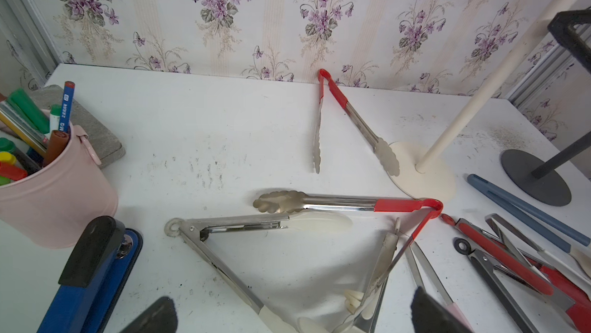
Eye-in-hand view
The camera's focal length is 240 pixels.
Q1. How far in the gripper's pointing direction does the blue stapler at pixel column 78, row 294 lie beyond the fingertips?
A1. Approx. 8.2 cm.

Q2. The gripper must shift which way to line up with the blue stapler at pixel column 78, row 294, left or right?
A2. Left.

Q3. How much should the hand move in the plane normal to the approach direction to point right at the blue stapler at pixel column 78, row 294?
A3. Left: 19.2 cm / down: 9.9 cm.

